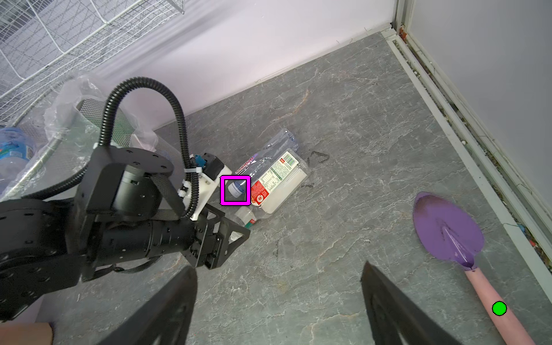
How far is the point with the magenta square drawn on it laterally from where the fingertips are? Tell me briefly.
For the point with the magenta square drawn on it: 3.6 inches to the left.
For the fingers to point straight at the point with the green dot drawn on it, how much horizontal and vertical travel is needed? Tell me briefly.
Go 10.5 inches to the right and 6.3 inches down.
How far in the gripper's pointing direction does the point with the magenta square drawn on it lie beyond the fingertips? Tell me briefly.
11.7 inches or so.
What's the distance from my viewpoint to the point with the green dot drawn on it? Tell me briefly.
Roughly 9.2 inches from the viewpoint.
